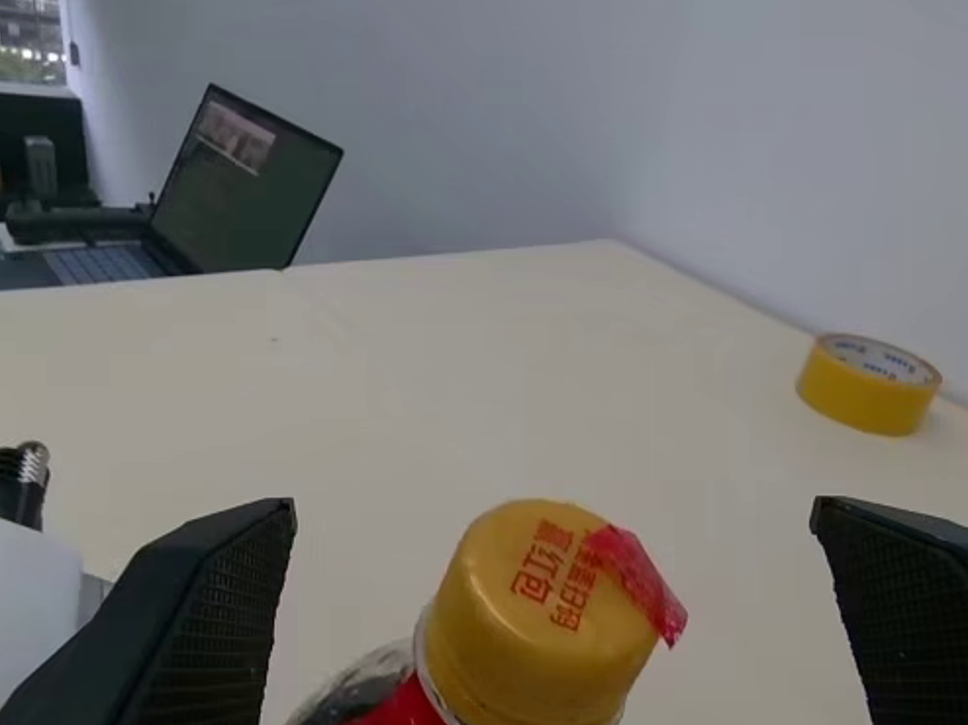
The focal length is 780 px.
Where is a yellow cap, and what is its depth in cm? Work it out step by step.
Pixel: (539, 643)
Edge pixels: (446, 580), (637, 675)
Apparent size = √((637 − 446)² + (675 − 580)²) = 213 px
Real size ≈ 2.3 cm
Depth = focal length × real size / apparent size = 780 × 2.3 / 213 = 8.4 cm
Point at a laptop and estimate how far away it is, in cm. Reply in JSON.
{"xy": [247, 179], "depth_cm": 85.4}
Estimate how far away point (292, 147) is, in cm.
82.4
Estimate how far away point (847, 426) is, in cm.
53.4
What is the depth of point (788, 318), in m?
0.74
